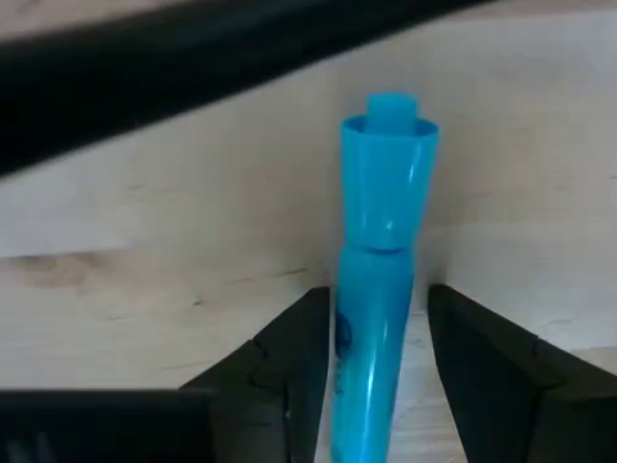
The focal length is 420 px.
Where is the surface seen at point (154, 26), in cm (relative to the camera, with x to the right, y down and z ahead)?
(-2.6, -3.5, 7.3)

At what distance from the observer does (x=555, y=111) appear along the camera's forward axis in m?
0.074

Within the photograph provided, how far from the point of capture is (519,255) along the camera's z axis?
0.292 feet

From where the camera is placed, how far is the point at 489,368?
0.071 metres

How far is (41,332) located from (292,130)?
0.083 meters

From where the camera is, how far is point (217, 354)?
109 millimetres

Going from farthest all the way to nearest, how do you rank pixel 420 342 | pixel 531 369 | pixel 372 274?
1. pixel 420 342
2. pixel 372 274
3. pixel 531 369

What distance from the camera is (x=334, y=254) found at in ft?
0.303

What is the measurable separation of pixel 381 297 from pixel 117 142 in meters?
0.060

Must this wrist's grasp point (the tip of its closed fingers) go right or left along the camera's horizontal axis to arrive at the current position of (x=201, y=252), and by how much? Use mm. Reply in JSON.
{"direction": "left", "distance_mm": 43}

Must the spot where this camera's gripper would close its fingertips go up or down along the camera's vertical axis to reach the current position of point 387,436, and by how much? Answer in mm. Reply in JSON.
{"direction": "down", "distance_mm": 33}

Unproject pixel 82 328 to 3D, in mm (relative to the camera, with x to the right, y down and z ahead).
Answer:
(-56, 24, 108)

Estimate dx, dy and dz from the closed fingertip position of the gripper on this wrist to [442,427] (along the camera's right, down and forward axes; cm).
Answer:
(2.0, 3.8, 1.1)

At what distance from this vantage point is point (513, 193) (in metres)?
0.082

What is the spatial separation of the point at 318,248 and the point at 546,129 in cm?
5.2

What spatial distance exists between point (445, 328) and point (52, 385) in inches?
4.18

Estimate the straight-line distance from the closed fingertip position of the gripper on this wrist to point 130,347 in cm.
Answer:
6.6

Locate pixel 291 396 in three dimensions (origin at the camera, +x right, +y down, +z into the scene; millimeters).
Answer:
(-2, 24, 61)

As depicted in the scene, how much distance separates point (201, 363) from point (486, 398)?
0.072 meters

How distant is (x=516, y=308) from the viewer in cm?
9.6

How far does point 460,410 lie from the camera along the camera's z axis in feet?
0.275

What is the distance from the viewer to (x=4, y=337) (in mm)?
111

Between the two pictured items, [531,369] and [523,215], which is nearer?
[531,369]

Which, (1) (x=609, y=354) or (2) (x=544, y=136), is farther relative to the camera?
(1) (x=609, y=354)

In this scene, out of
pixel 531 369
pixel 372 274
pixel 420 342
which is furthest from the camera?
pixel 420 342

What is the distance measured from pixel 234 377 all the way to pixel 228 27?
0.057m
